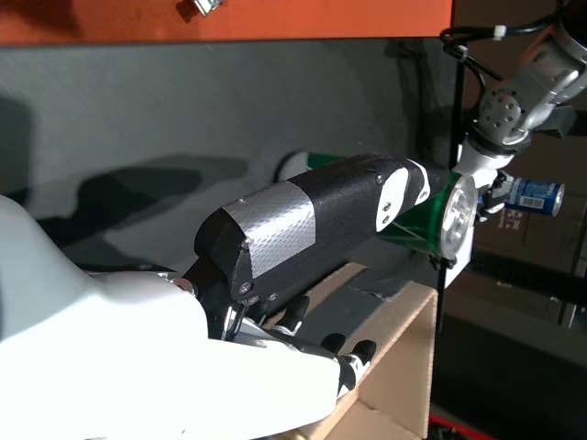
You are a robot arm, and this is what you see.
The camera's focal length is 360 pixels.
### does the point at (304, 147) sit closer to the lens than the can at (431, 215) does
Nope.

